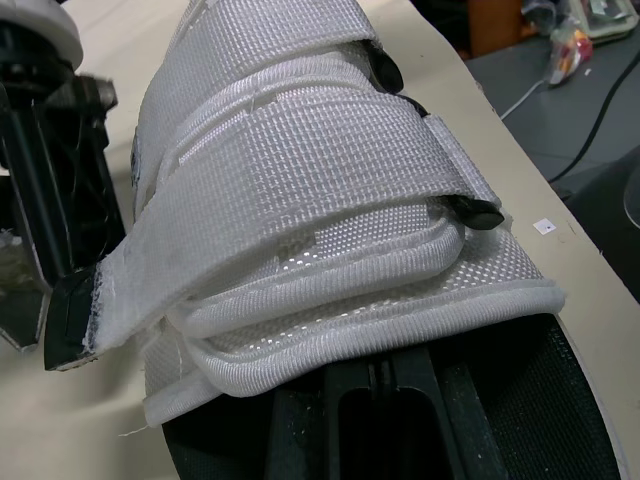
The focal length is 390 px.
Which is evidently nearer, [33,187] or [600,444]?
[600,444]

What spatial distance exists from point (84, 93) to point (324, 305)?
4.23 inches

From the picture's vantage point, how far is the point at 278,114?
0.227 ft

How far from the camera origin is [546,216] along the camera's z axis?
0.369ft

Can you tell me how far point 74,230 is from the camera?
0.106 meters

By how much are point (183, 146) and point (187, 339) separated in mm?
39

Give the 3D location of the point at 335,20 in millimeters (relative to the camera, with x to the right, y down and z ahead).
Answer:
(3, -49, 86)

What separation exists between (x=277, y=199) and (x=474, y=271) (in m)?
0.035

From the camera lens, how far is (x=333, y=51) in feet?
0.275

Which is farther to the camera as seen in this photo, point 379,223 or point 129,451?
point 129,451

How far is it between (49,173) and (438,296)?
0.105 metres

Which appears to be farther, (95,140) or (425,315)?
(95,140)

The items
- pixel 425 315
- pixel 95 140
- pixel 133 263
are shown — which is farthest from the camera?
pixel 95 140

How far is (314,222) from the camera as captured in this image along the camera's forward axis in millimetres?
63

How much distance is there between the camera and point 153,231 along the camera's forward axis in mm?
80

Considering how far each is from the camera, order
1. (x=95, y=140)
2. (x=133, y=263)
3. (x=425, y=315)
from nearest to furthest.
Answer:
(x=425, y=315)
(x=133, y=263)
(x=95, y=140)

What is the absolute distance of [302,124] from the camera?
0.223ft

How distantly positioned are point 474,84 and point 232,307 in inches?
5.49

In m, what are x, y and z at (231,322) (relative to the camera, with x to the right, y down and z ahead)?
(-0.014, 0.013, 0.063)

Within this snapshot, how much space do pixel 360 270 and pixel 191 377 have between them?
38mm

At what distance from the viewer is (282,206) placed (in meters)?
0.064

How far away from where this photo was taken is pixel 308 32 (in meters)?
0.083

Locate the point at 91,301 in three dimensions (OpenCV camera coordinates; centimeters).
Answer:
(-5.4, 1.4, 9.1)
